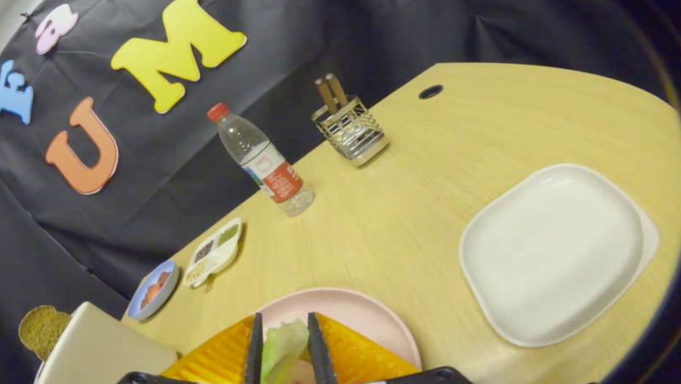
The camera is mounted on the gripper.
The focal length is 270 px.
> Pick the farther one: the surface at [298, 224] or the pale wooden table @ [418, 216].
surface at [298, 224]
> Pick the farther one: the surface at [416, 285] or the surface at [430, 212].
surface at [430, 212]
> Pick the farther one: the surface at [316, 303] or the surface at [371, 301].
surface at [316, 303]
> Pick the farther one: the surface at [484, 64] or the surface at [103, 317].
surface at [484, 64]
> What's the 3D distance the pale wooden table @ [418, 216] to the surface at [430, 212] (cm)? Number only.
1.4
